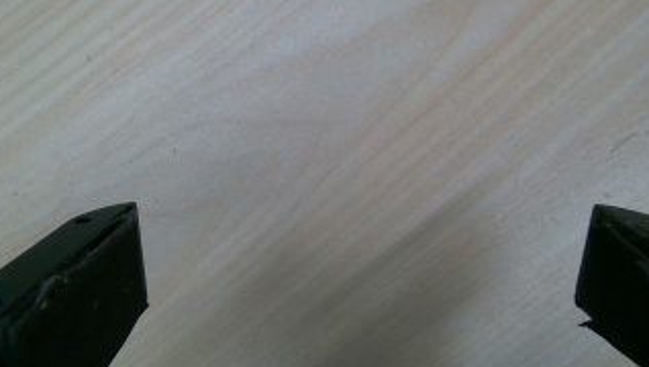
Prompt: Is pixel (x=454, y=247) at less than 300 mm from the camera?
Response: yes

Prompt: How far back from the lens is pixel (x=386, y=357)? A rough figure will do.
Response: 125 mm

Prompt: From where this photo was taken, how far away is pixel (x=382, y=208)? A rough figure will do.
Response: 128 mm

Prompt: What's the z-distance of pixel (x=329, y=15) from the camera? A rough figure will do.
Response: 132 mm

Prompt: Compute the depth of pixel (x=307, y=272) in camera coordinates. A rough figure will do.
Response: 128 mm

Prompt: Give the depth of pixel (x=427, y=133) relative to the camera. A rough figure will do.
Response: 128 mm

Prompt: Tell me the distance from the camera to pixel (x=90, y=13). A rough figure will do.
Response: 136 mm

Prompt: If I drew a straight line from pixel (x=329, y=15) to pixel (x=386, y=357), how long would it be? A rough figure will do.
Response: 101 mm

